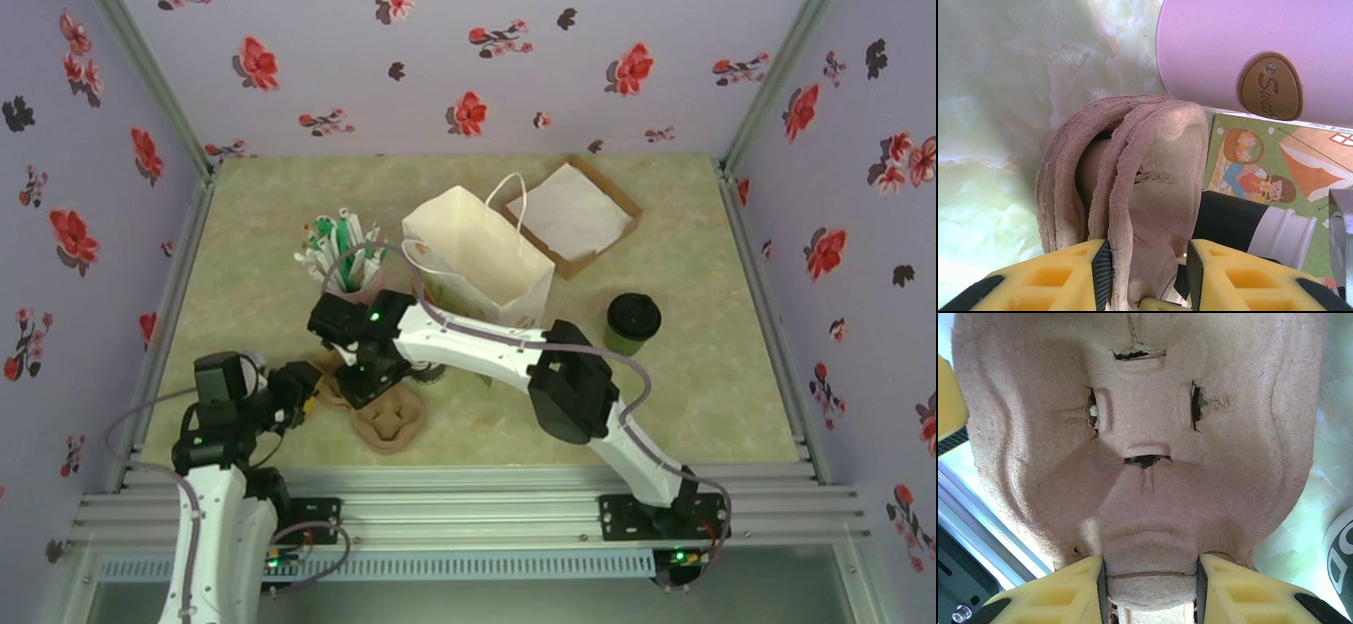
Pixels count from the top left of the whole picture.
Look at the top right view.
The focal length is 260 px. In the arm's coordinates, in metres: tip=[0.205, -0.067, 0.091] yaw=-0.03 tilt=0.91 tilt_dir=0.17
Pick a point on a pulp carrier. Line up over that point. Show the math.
Pulp carrier: at (1152, 188)
Where the gripper would land: (1035, 174)
Gap right in the picture ≈ 0.060 m
Gap up in the picture ≈ -0.020 m
Picture right, in the arm's axes = (cos(yaw), sin(yaw)) = (cos(-0.03), sin(-0.03)) = (1.000, -0.030)
Picture up, in the arm's axes = (-sin(yaw), cos(yaw)) = (0.030, 1.000)
Move = gap right × picture right + gap up × picture up = 0.060 × (1.000, -0.030) + (-0.020) × (0.030, 1.000) = (0.059, -0.022) m
New position = tip + move = (0.205, -0.067) + (0.059, -0.022) = (0.264, -0.089) m
Distance to move = √(0.059² + (-0.022)²) = 0.063 m
Lined up before moving (within 0.02 m)? 0.063 ≥ 0.02, so no
